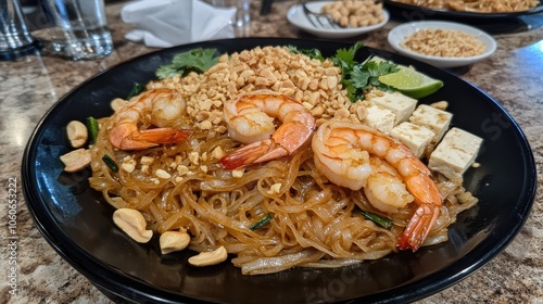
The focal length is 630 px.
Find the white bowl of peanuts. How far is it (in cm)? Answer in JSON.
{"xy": [442, 42], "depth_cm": 49.6}
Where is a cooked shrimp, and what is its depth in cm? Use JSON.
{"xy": [377, 176], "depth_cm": 30.4}
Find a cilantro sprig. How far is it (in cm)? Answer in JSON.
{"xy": [355, 70], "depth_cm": 38.5}
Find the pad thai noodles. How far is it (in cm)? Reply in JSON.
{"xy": [272, 167], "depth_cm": 31.9}
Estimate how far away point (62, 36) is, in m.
0.51
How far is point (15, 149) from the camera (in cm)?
39.0
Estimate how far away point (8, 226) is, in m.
0.33
